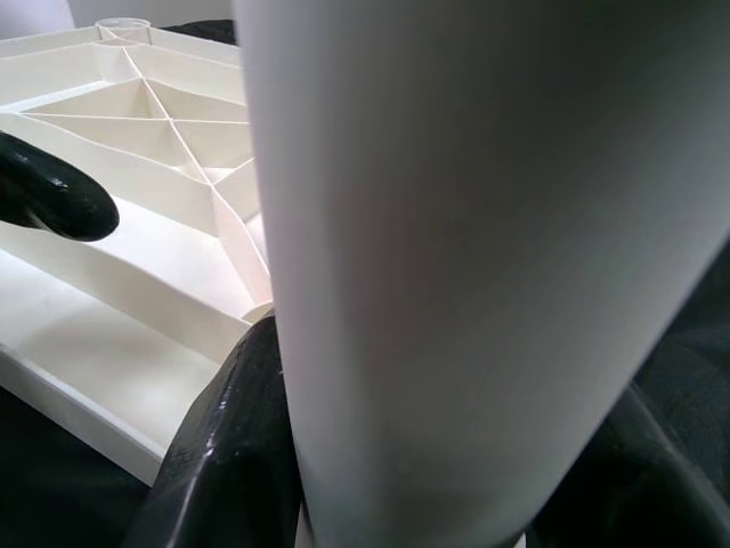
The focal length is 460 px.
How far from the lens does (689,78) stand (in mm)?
38

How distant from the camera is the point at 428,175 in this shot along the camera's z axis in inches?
1.68

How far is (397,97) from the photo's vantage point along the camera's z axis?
0.040m

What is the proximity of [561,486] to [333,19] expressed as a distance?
0.060 metres

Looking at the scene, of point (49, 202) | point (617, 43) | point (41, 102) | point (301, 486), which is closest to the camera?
point (617, 43)

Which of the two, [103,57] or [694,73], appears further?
[103,57]

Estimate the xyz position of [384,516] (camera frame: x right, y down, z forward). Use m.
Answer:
(0.002, 0.031, 0.057)

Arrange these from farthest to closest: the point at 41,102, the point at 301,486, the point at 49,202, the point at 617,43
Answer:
the point at 41,102 > the point at 49,202 > the point at 301,486 > the point at 617,43

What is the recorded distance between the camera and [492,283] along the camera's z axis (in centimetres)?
4.7

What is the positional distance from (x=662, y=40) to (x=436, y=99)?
0.018 m

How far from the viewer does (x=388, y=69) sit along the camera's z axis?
0.128 feet

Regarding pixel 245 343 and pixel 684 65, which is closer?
pixel 684 65

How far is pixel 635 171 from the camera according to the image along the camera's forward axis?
0.136 ft

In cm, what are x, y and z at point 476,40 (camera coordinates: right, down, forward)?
(0.9, -1.8, 3.7)

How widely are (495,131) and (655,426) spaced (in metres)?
0.048

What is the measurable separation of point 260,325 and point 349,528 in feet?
0.106

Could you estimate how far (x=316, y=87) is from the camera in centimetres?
4.2

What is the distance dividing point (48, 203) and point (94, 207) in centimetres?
1.1

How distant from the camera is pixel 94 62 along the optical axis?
1.432 ft

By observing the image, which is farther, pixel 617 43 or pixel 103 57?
pixel 103 57

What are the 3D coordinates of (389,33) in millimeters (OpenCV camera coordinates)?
(2, -19, 38)

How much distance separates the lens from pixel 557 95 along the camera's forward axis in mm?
38
